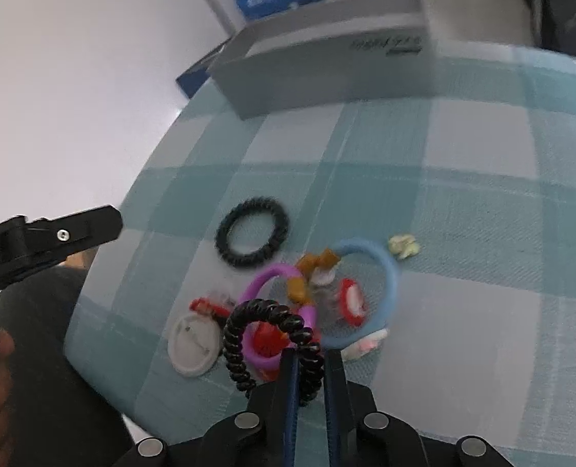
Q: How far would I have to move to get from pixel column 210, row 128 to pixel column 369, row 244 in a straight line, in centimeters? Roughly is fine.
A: roughly 23 centimeters
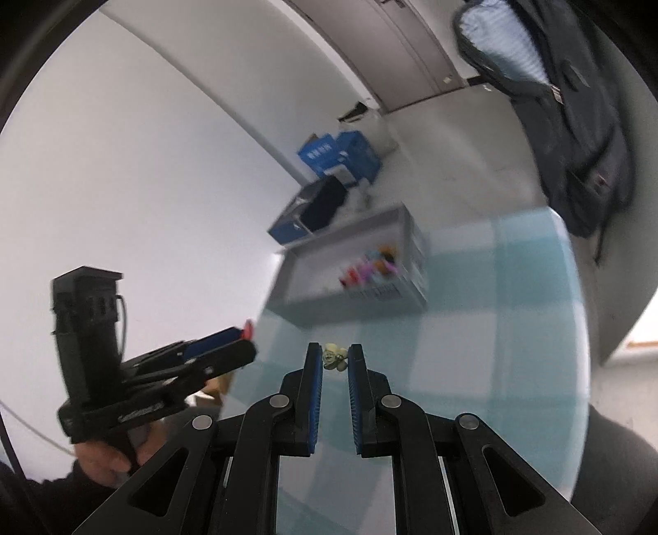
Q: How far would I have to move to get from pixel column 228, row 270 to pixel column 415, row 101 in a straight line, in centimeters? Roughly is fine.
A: roughly 213 centimeters
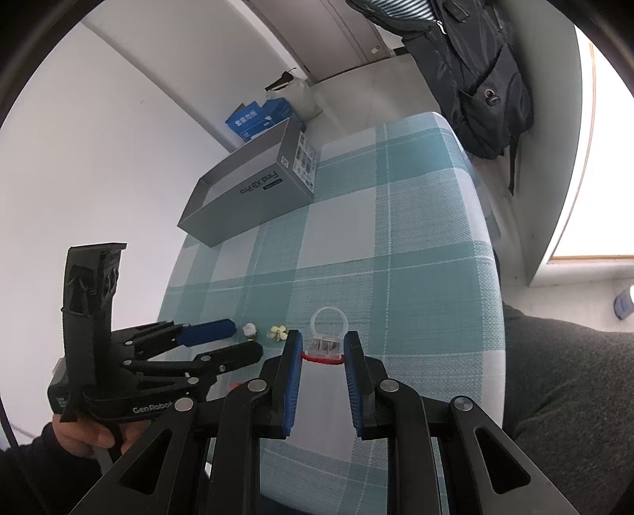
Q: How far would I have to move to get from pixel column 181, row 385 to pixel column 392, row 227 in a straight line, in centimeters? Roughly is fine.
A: roughly 18 centimeters
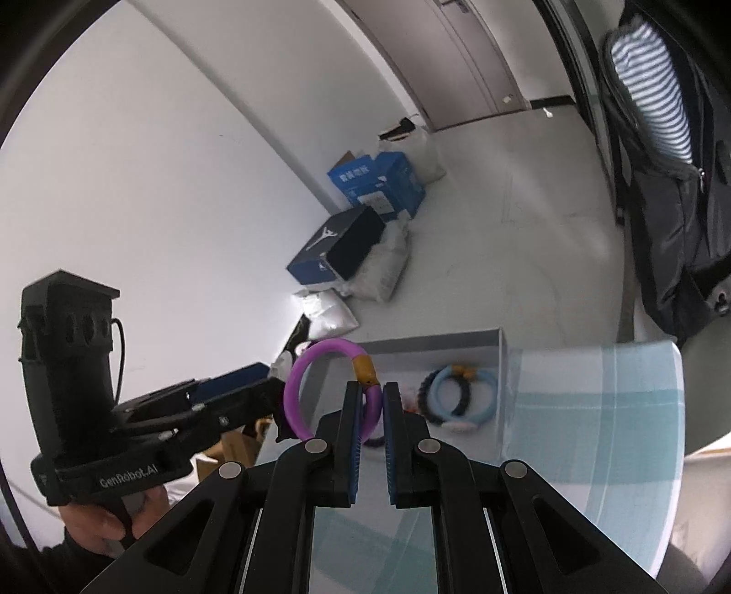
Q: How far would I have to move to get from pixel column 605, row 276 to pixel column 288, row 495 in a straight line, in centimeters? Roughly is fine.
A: roughly 86 centimeters
